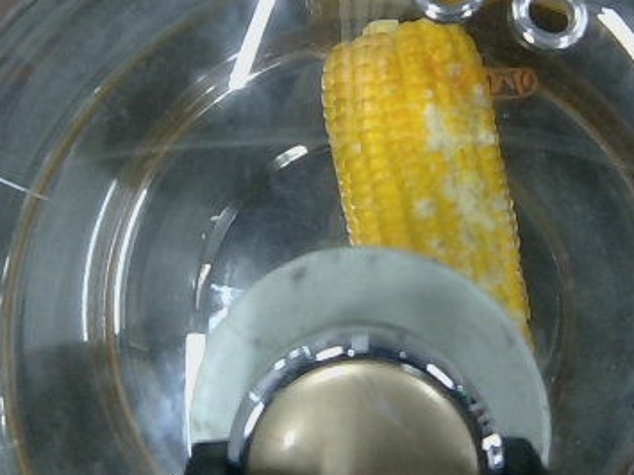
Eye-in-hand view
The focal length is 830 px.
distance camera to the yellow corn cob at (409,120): 9.4 inches
